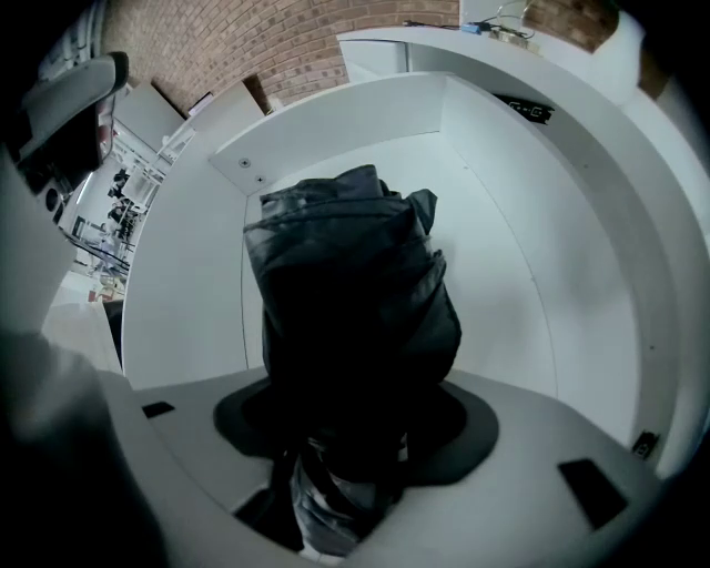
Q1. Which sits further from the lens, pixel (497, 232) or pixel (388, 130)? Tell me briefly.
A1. Pixel (388, 130) is farther.

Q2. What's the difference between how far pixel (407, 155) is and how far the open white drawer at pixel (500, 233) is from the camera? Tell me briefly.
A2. by 4.2cm

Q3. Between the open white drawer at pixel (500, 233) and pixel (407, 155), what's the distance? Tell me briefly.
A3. Looks like 13.2cm.

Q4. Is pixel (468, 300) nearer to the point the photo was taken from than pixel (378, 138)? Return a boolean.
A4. true

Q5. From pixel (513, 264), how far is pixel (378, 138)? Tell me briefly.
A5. Approximately 20.5cm.

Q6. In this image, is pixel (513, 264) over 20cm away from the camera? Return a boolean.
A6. false

